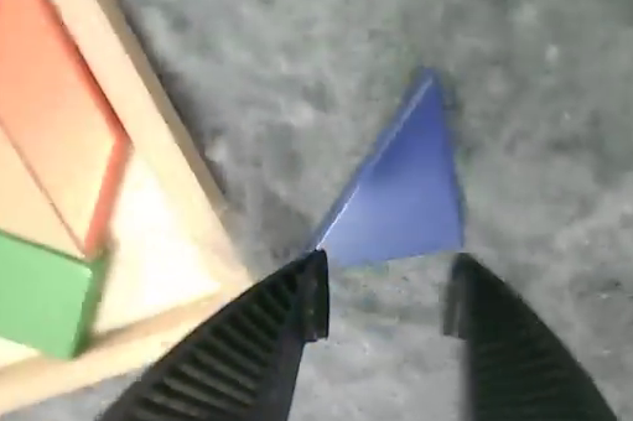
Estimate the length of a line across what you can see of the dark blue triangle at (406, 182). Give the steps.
Physical size ≈ 3.1 cm
Endpoints: (367, 156), (463, 219)
Size in pixels = √((463 − 367)² + (219 − 156)²) = 115 px
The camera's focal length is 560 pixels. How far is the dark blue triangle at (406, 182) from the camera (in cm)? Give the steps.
Distance from the camera = focal length × physical size / size in pixels = 560 × 3.1 / 115 = 15.1 cm
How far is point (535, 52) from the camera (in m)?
0.13
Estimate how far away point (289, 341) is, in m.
0.10
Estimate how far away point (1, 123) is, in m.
0.14
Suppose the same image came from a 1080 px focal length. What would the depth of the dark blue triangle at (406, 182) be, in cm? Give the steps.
Distance from the camera = focal length × physical size / size in pixels = 1080 × 3.1 / 115 = 29.1 cm
